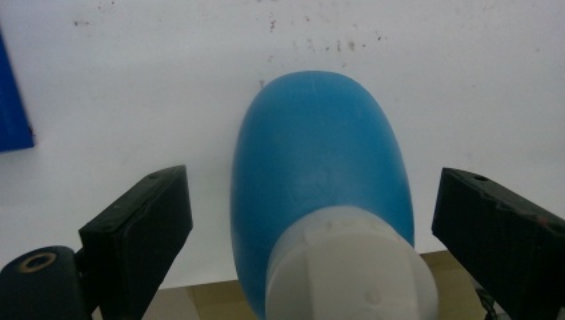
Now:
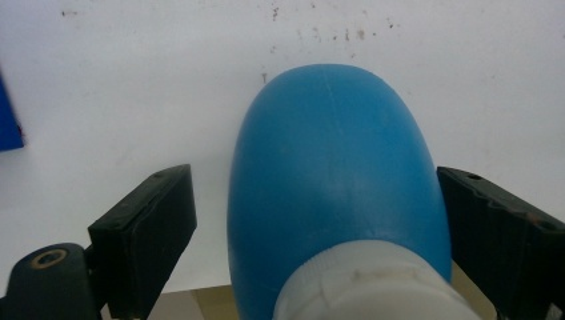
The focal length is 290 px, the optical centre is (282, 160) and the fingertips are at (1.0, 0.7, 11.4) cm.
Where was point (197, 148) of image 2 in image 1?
[198, 148]
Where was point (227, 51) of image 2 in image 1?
[227, 59]
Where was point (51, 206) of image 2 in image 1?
[57, 203]
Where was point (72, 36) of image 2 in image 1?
[83, 44]
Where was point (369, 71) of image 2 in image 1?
[351, 77]
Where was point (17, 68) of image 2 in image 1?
[31, 73]
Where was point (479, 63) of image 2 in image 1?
[460, 73]
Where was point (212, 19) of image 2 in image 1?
[214, 30]
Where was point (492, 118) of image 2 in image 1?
[473, 123]
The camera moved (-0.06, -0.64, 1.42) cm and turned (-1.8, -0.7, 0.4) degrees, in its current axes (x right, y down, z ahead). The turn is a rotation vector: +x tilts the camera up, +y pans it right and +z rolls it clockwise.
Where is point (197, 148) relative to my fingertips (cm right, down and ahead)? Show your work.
Match in image 1: (198, 148)
Lens distortion: small
Corrected for the turn = (198, 148) rotated by (1.8, 0.7, -0.4) degrees = (202, 139)
Parallax in y = 139 − 148 = -9 px, too small to triangulate
Estimated depth ≈ 22.0 cm
Right of the camera = (x − centre x) × depth / focal length = (197 − 282) × 22.0 / 290 = -6.4 cm
Down from the camera = (y − centre y) × depth / focal length = (148 − 160) × 22.0 / 290 = -0.9 cm
Offset = (right, down, depth) − fingertips = (-6.4, -0.9, 22.0) − (1.0, 0.7, 11.4) = (-7.4, -1.6, 10.6) cm
If I closed now, would that point be between the fingertips? no
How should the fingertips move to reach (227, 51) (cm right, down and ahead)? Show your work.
Match in image 1: (227, 59)
Lens distortion: small
Corrected for the turn = (227, 59) rotated by (1.8, 0.7, -0.4) degrees = (229, 49)
Parallax in x = 229 − 227 = 2 px, too small to triangulate
Estimated depth ≈ 20.7 cm
Right of the camera = (x − centre x) × depth / focal length = (227 − 282) × 20.7 / 290 = -3.9 cm
Down from the camera = (y − centre y) × depth / focal length = (51 − 160) × 20.7 / 290 = -7.8 cm
Offset = (right, down, depth) − fingertips = (-3.9, -7.8, 20.7) − (1.0, 0.7, 11.4) = (-4.9, -8.5, 9.3) cm
If I closed now, would that point be between the fingertips? no
